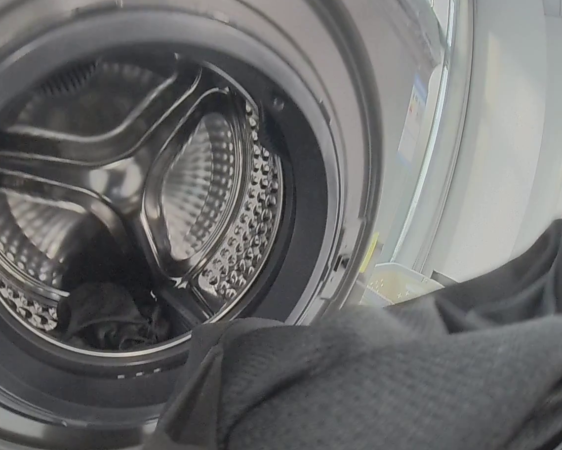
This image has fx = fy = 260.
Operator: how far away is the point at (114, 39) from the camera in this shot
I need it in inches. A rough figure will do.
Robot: 3
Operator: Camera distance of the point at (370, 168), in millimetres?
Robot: 273
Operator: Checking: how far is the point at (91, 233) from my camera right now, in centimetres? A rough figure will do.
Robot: 36
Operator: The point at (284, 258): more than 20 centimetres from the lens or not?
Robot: yes
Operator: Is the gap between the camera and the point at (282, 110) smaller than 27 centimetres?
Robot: yes
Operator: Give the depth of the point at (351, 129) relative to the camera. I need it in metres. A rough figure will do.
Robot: 0.23
